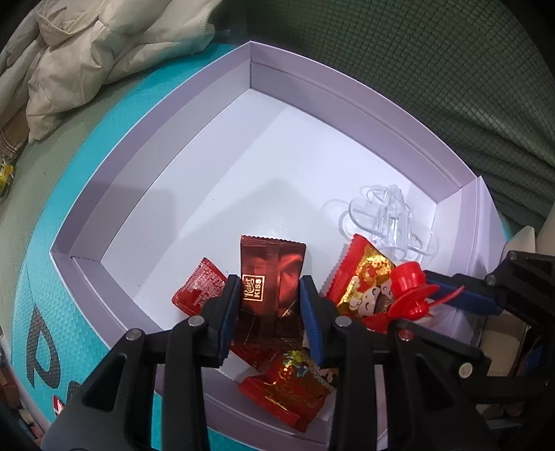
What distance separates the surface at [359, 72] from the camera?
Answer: about 8 in
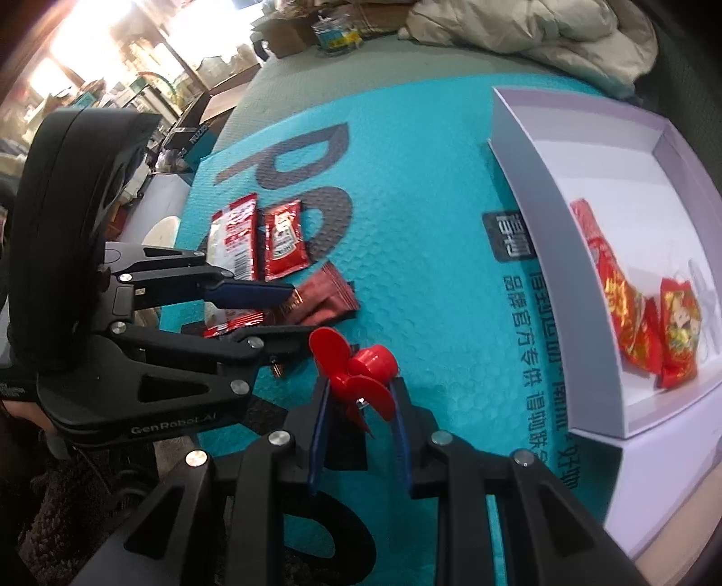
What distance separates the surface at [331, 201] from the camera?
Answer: about 8 in
